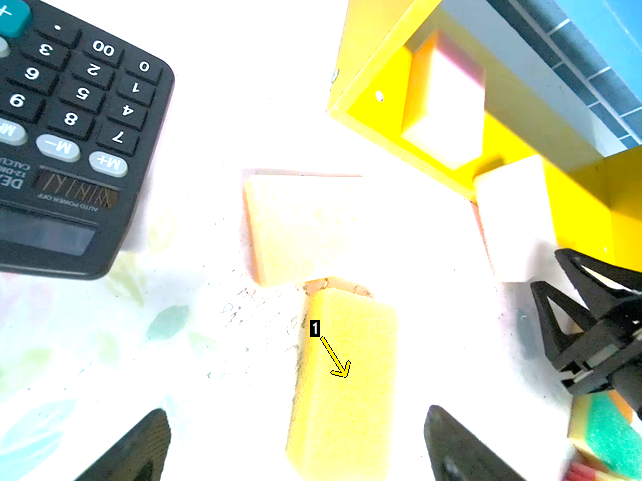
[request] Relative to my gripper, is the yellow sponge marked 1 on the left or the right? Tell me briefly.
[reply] Right, as far as I can tell.
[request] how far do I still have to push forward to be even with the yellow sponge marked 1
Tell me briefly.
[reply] 6.6 centimetres ahead.
